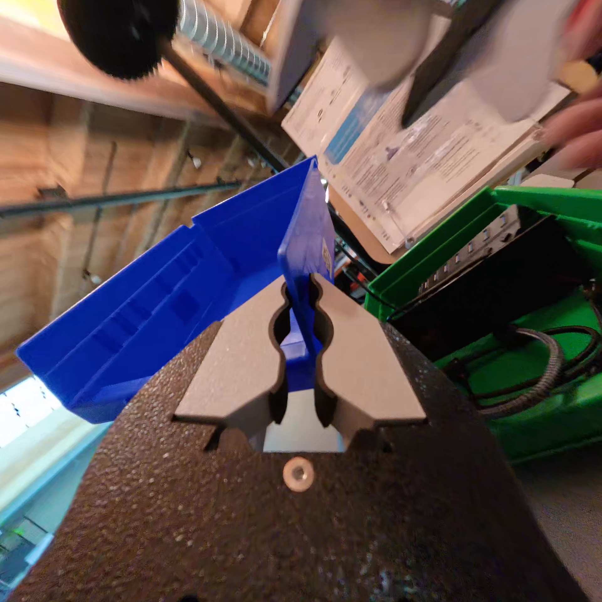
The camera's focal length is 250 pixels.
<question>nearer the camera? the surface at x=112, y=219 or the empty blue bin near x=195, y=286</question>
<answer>The empty blue bin near x=195, y=286.</answer>
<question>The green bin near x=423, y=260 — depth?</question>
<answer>About 15.4 in.</answer>
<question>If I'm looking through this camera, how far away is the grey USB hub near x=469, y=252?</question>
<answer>About 11.7 in.</answer>
